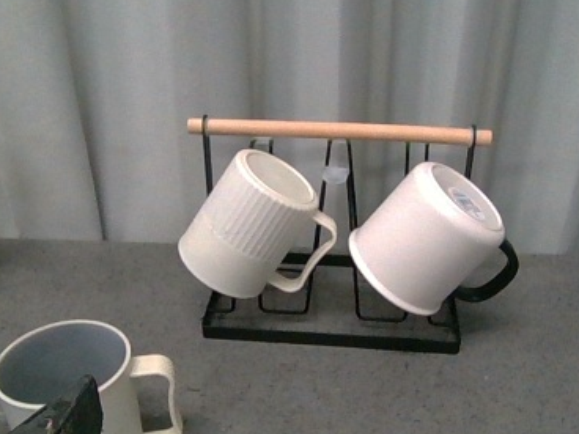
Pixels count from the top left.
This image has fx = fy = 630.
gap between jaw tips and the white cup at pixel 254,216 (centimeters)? 38.0 centimeters.
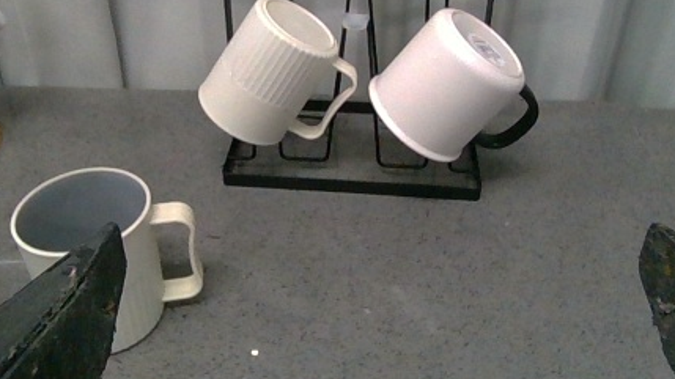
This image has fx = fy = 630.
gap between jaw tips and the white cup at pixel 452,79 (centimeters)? 36.6 centimeters.
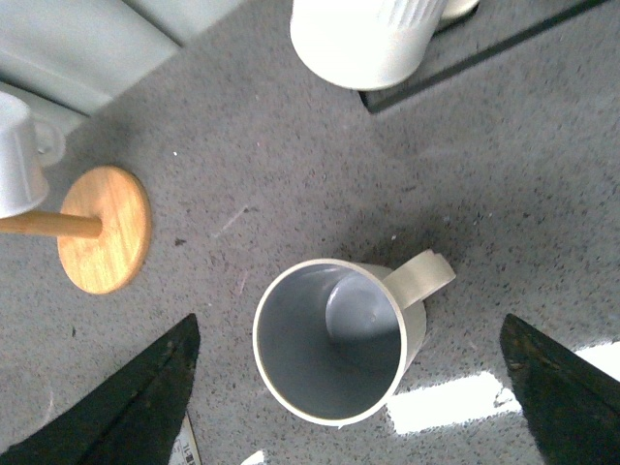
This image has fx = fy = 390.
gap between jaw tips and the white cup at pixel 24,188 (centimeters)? 28.8 centimeters.
